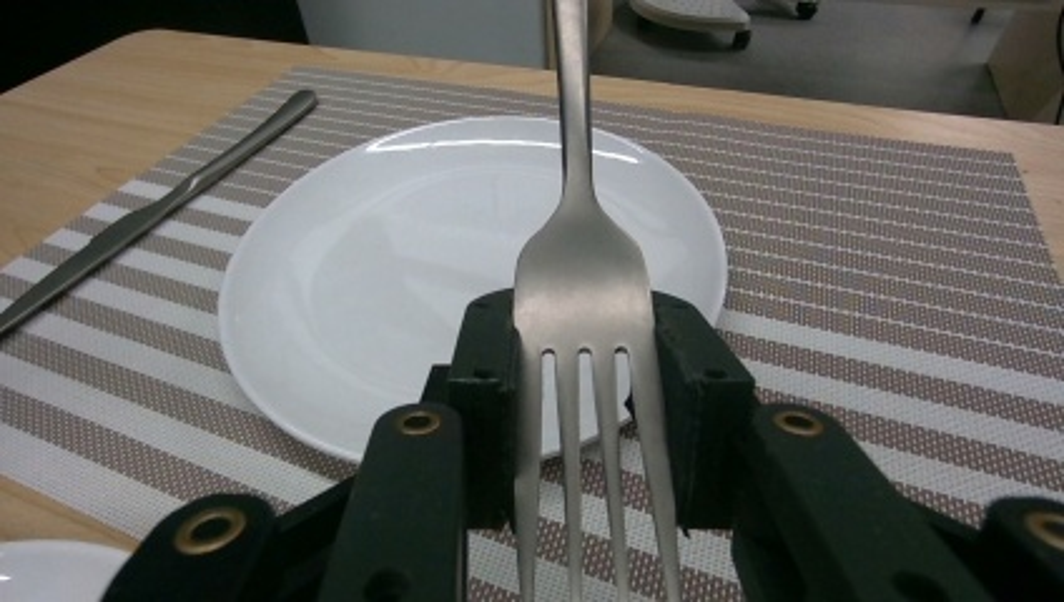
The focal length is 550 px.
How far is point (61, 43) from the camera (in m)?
0.917
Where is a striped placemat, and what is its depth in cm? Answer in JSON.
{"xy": [892, 324], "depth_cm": 20.5}
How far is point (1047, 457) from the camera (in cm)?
16.7
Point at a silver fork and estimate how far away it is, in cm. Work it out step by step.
Location: (580, 282)
Edge pixels: (515, 305), (648, 297)
Size in pixels = √((648 − 515)² + (305 − 297)²) = 133 px
True size ≈ 2.4 cm
Depth = focal length × true size ÷ size in pixels = 550 × 2.4 ÷ 133 = 9.9 cm
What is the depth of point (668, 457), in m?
0.084
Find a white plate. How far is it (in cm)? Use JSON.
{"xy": [392, 234], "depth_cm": 25.2}
